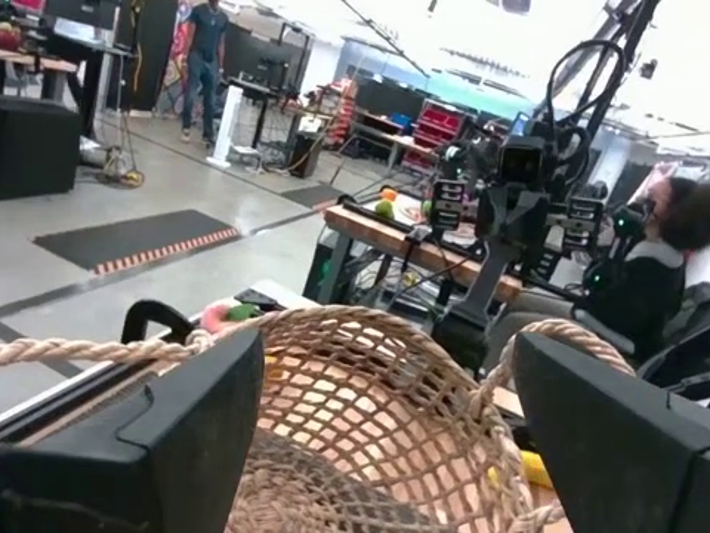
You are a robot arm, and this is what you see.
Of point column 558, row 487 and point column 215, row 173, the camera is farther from point column 215, row 173.
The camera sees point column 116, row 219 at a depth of 3.33 m.
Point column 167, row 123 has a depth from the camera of 5.92 m.
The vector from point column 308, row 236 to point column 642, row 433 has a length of 4.30 m.
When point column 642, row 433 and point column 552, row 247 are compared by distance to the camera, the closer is point column 642, row 433.
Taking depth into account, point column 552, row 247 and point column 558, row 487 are 0.49 m apart.
